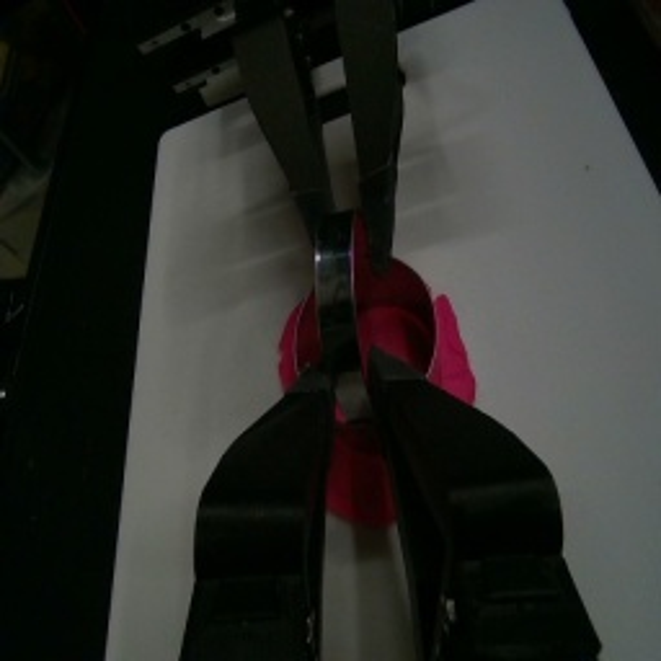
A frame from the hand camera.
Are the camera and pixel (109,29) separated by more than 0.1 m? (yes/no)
yes
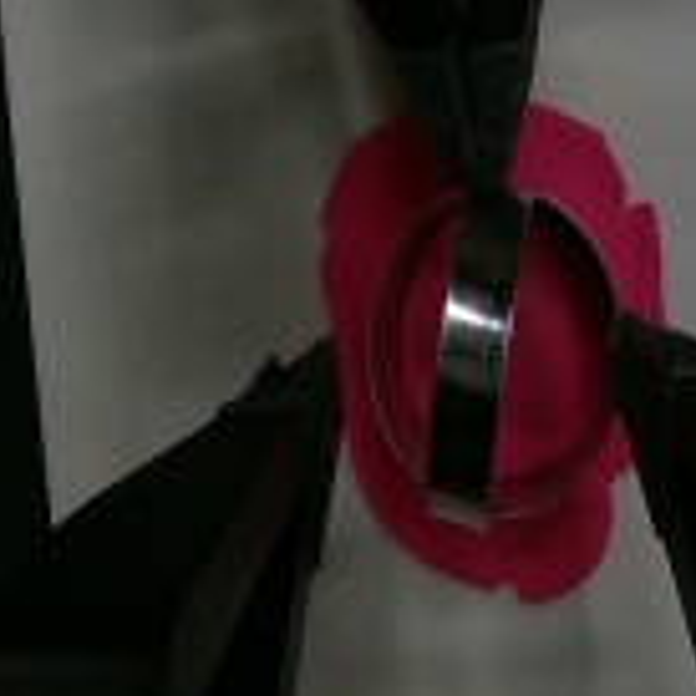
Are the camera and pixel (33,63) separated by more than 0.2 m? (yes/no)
yes
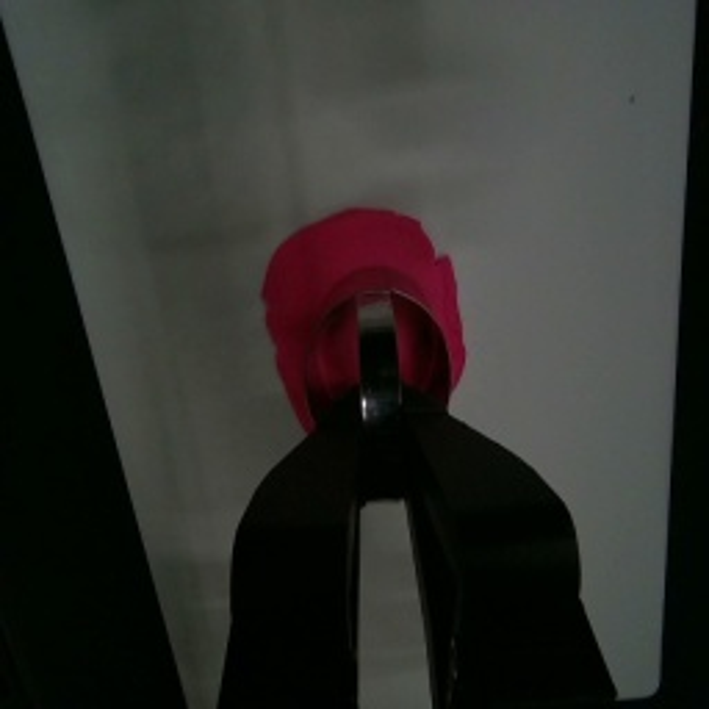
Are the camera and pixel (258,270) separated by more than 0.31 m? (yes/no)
no
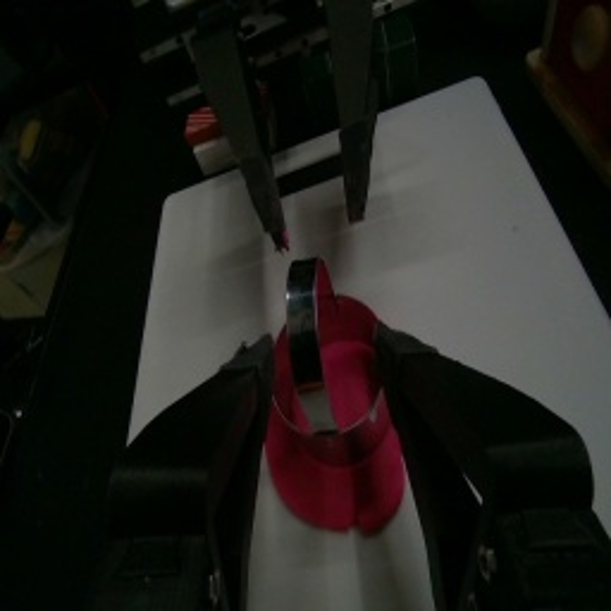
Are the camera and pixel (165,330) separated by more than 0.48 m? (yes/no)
no
